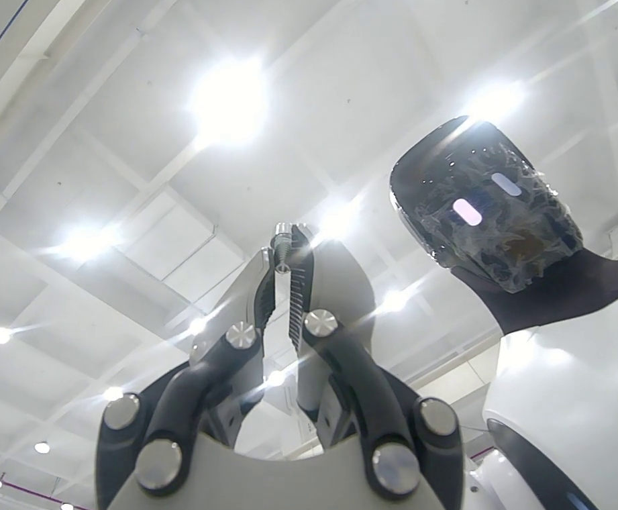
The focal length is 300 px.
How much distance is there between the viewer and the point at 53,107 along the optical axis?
2.308 meters

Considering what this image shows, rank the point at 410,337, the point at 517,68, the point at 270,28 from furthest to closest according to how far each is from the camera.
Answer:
1. the point at 410,337
2. the point at 517,68
3. the point at 270,28

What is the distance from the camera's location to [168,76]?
7.622 feet

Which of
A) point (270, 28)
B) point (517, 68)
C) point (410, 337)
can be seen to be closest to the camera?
point (270, 28)

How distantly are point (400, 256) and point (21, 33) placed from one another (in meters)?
3.781

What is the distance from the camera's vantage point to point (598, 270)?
1.122 ft

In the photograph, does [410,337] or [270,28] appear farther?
[410,337]

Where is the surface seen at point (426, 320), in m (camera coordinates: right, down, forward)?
(1.497, 0.832, 4.020)

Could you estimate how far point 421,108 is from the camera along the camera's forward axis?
273.8cm

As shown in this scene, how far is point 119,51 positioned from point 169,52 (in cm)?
37.8

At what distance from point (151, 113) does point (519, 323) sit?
2934mm

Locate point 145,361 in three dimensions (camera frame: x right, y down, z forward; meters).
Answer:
(-2.134, 1.372, 3.803)

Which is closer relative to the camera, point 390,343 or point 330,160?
point 330,160

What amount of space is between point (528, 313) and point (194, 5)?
2875 millimetres

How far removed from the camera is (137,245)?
3039 millimetres

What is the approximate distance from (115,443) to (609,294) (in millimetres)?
419

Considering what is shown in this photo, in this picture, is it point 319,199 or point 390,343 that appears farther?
point 390,343

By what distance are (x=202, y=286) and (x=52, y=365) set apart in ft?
7.652

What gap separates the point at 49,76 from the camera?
2186mm

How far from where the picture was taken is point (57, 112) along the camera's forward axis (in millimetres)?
2334

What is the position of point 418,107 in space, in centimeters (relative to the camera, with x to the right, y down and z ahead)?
(98.9, -135.2, 273.4)

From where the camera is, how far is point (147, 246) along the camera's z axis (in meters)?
3.053

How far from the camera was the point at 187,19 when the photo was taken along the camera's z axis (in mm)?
2163
